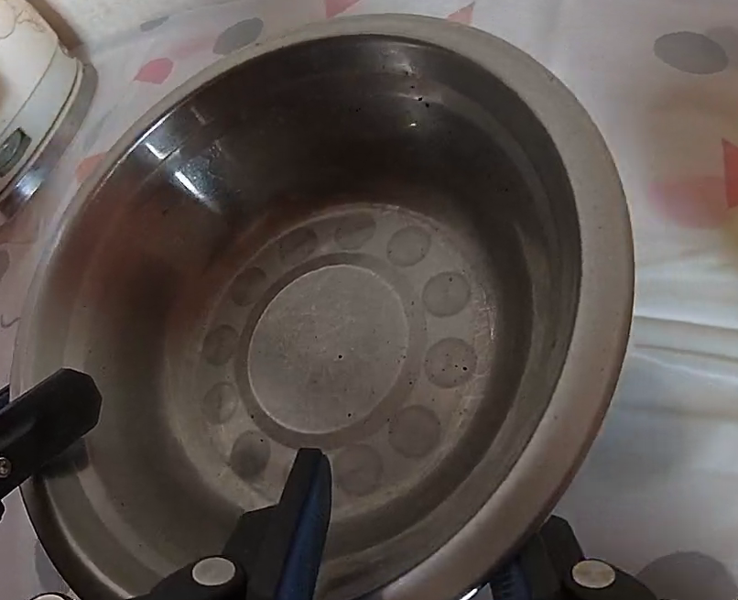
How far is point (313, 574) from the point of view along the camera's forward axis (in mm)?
86

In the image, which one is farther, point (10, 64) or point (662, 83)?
point (10, 64)

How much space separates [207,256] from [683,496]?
0.162 meters

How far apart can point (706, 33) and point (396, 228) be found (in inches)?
6.11

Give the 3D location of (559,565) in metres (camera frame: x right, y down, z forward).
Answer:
(0.029, 0.041, 0.076)

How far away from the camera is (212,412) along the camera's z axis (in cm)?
17.0

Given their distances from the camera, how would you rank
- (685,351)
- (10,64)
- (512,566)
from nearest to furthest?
(512,566) < (685,351) < (10,64)

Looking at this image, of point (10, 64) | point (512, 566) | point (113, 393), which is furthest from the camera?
point (10, 64)

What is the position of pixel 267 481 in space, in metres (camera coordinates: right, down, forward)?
(-0.030, 0.052, 0.156)

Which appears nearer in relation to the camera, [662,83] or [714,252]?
[714,252]

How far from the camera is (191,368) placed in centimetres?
17.8

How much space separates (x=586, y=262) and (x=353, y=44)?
96 millimetres

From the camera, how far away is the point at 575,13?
20.8 centimetres

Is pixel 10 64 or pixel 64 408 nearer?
pixel 64 408

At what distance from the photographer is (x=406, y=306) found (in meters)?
0.163

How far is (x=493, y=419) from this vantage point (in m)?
0.138

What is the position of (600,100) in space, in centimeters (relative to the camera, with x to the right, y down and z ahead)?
(8.3, -7.3, 18.4)

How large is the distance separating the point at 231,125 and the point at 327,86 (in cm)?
3.5

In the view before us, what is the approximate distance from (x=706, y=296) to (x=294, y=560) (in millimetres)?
131

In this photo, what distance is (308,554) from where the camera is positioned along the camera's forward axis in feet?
0.281

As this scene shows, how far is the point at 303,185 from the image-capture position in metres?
0.181

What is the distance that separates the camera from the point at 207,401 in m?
0.172

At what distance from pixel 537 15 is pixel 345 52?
113 millimetres
